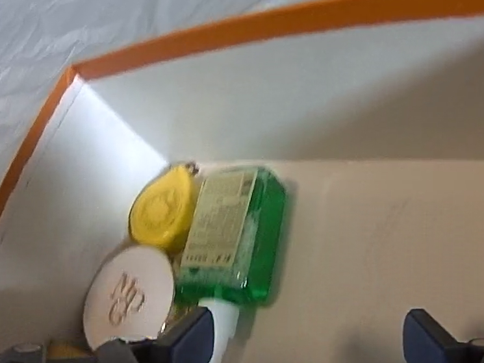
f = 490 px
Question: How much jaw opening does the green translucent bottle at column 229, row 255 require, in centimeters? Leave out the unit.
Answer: 5.1

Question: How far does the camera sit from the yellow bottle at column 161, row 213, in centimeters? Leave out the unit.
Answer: 30.3

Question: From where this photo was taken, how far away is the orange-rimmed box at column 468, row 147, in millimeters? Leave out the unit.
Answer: 243

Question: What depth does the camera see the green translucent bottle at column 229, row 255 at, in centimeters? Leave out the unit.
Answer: 25.2

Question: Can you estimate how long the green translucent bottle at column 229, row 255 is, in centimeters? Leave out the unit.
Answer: 7.6

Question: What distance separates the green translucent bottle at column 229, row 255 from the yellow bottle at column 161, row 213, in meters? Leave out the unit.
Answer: 0.077

